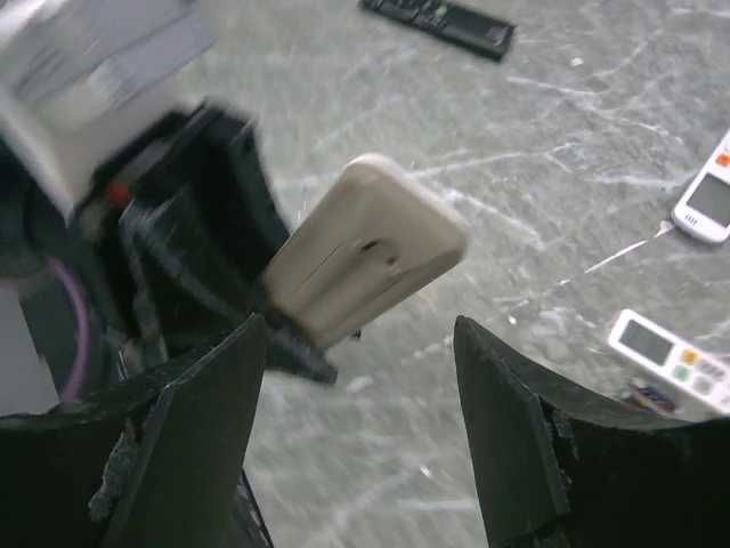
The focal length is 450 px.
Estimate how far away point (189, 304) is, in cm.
19.3
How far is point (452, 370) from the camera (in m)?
0.37
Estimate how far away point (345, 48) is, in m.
0.44
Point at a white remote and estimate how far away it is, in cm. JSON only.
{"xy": [688, 381], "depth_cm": 34.5}
